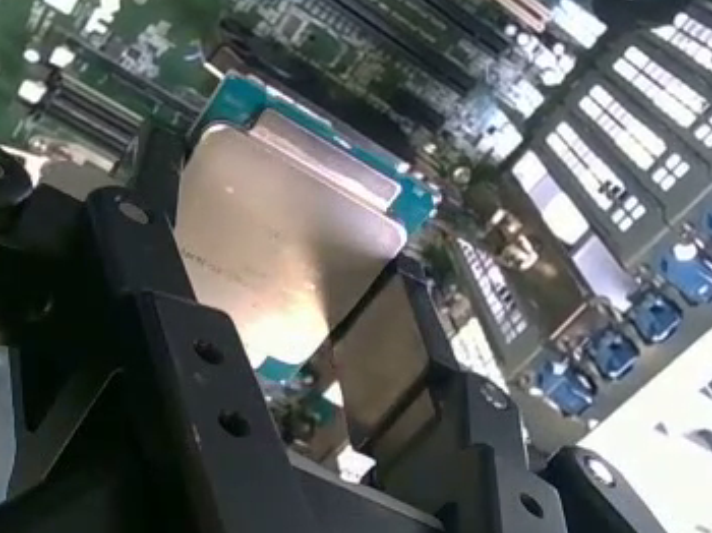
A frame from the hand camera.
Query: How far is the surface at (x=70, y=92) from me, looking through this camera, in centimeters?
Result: 34.1 cm
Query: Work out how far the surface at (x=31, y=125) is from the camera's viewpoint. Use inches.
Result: 13.6 in
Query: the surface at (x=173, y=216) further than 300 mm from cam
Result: nope
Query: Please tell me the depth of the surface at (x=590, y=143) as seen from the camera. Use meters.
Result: 0.350 m
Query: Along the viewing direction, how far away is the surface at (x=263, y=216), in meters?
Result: 0.140 m
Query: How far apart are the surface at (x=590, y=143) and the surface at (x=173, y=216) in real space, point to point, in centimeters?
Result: 26.6 cm
